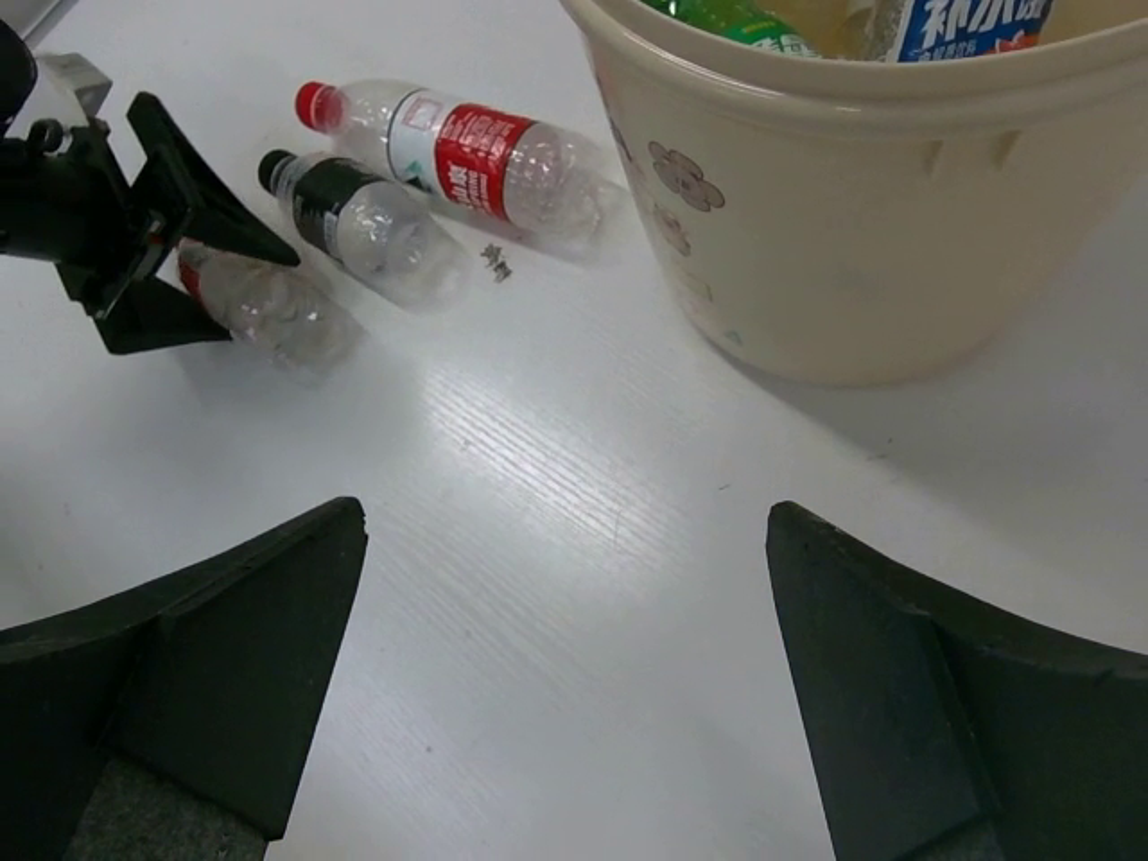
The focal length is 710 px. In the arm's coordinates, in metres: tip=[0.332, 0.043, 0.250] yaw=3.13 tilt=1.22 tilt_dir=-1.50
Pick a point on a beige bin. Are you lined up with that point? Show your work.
Beige bin: pixel (854, 219)
Where the gripper would land, going straight down: (673, 609)
Error right in the picture ≈ 0.077 m
Error up in the picture ≈ 0.098 m
Picture right, in the arm's axes = (cos(yaw), sin(yaw)) = (cos(3.13), sin(3.13)) = (-1.000, 0.012)
Picture up, in the arm's axes = (-sin(yaw), cos(yaw)) = (-0.012, -1.000)
Move = error right * picture right + error up * picture up = 0.077 * (-1.000, 0.012) + 0.098 * (-0.012, -1.000) = (-0.078, -0.097) m
New position = tip + move = (0.332, 0.043) + (-0.078, -0.097) = (0.254, -0.054) m
Distance to move = sqrt((-0.078)^2 + (-0.097)^2) = 0.124 m
Lined up (within 0.02 m)? 0.124 >= 0.02, so no
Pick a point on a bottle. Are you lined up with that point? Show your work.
Bottle: pixel (356, 216)
Where the gripper would land, going straight down: (673, 609)
Error right in the picture ≈ -0.178 m
Error up in the picture ≈ 0.227 m
Picture right, in the arm's axes = (cos(yaw), sin(yaw)) = (cos(3.13), sin(3.13)) = (-1.000, 0.012)
Picture up, in the arm's axes = (-sin(yaw), cos(yaw)) = (-0.012, -1.000)
Move = error right * picture right + error up * picture up = -0.178 * (-1.000, 0.012) + 0.227 * (-0.012, -1.000) = (0.175, -0.229) m
New position = tip + move = (0.332, 0.043) + (0.175, -0.229) = (0.507, -0.186) m
Distance to move = sqrt(0.175^2 + (-0.229)^2) = 0.288 m
Lined up (within 0.02 m)? 0.288 >= 0.02, so no
